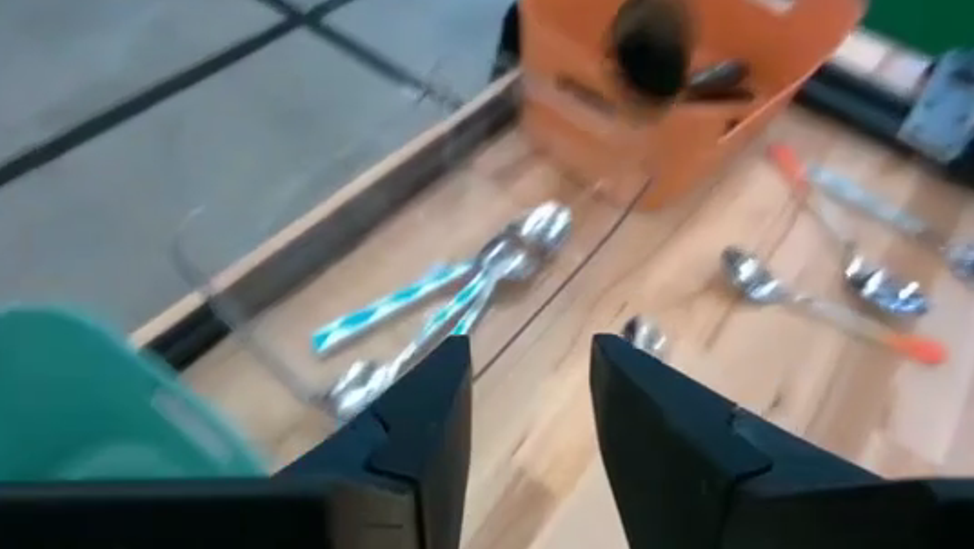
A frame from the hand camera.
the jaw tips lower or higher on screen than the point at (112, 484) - Higher.
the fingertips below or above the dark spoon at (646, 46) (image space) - Below.
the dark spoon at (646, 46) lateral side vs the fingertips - Right.
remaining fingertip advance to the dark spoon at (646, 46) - 30.7 cm.
